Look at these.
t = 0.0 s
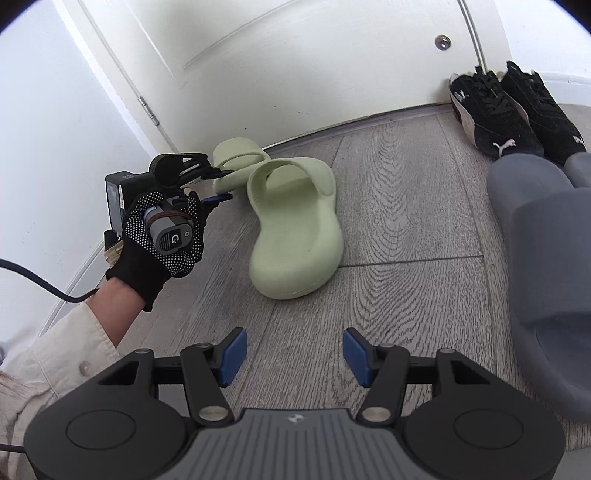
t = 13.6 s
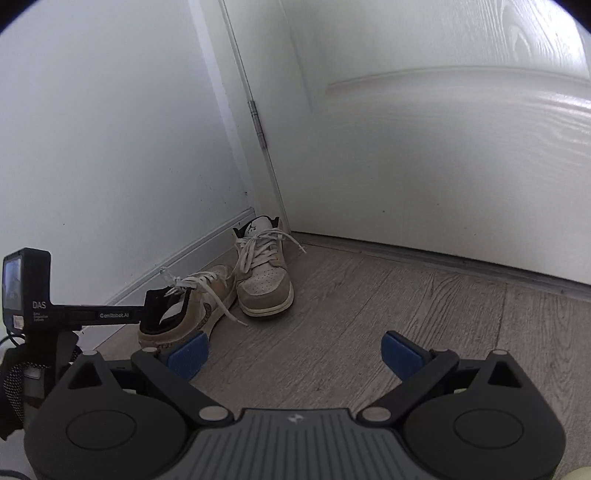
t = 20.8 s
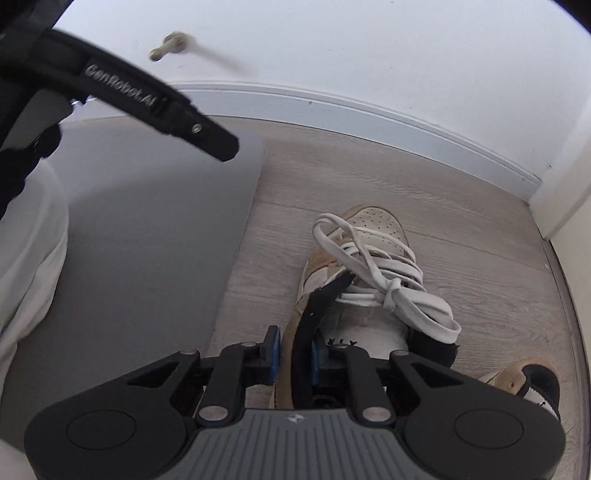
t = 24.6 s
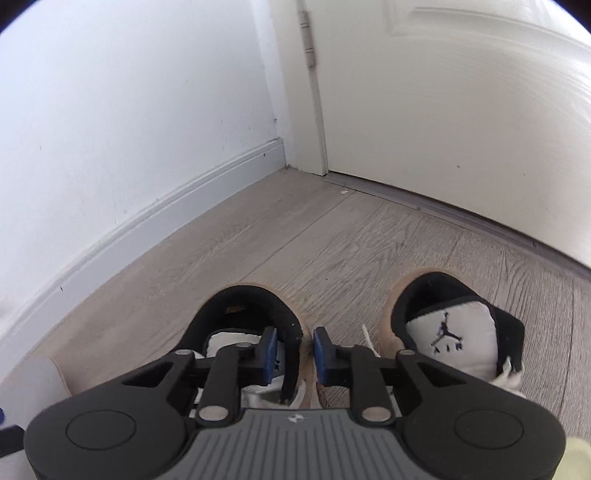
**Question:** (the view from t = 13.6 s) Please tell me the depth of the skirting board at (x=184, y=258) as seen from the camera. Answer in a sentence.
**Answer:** The camera is separated from the skirting board at (x=184, y=258) by 56.9 cm.

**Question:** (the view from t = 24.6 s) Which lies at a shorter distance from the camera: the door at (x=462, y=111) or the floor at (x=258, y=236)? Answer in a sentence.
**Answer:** Comparing the door at (x=462, y=111) with the floor at (x=258, y=236), the nearer to the camera is the door.

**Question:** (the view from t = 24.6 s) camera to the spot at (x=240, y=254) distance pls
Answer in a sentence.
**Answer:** The distance from the camera to the spot at (x=240, y=254) is 36.3 cm.

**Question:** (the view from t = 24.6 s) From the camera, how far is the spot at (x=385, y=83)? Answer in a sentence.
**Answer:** The distance from the camera to the spot at (x=385, y=83) is 30.7 cm.

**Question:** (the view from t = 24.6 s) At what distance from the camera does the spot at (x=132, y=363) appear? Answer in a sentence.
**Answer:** The distance from the camera to the spot at (x=132, y=363) is 25.5 cm.

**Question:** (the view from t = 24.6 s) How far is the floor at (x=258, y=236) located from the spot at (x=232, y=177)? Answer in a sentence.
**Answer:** A string stretched from the floor at (x=258, y=236) to the spot at (x=232, y=177) would measure 15.5 cm.

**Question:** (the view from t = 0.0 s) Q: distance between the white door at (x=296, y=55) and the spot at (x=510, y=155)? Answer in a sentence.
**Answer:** The distance from the white door at (x=296, y=55) to the spot at (x=510, y=155) is 45.3 cm.

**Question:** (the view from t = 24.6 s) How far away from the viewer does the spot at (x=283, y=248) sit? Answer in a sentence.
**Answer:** The distance from the camera to the spot at (x=283, y=248) is 35.9 cm.

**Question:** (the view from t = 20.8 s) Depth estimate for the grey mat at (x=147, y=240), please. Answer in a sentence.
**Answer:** The grey mat at (x=147, y=240) is at a depth of 25.1 cm.

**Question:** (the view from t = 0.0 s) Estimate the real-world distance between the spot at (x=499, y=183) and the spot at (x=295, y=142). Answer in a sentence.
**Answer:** In the real scene, the spot at (x=499, y=183) and the spot at (x=295, y=142) are separated by 49.8 cm, point to point.

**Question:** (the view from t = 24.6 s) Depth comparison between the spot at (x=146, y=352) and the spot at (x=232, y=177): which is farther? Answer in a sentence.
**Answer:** Out of the spot at (x=146, y=352) and the spot at (x=232, y=177), the one further from the camera is the spot at (x=232, y=177).

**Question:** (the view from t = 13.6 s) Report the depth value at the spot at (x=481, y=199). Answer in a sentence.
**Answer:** From where the picture was taken, the spot at (x=481, y=199) is about 31.4 cm away.

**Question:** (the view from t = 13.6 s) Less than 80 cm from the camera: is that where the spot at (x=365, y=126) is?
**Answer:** Yes.

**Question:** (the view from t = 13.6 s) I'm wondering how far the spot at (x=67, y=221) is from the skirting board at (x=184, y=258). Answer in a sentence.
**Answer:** The segment joining the skirting board at (x=184, y=258) and the spot at (x=67, y=221) has a length of 27.4 cm.

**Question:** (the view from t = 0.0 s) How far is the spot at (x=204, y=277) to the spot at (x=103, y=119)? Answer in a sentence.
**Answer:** Between the spot at (x=204, y=277) and the spot at (x=103, y=119), the distance is 66.7 cm.

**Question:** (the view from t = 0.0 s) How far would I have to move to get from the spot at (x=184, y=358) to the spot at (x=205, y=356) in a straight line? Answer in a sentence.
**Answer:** The distance of the spot at (x=184, y=358) from the spot at (x=205, y=356) is about 0.8 cm.

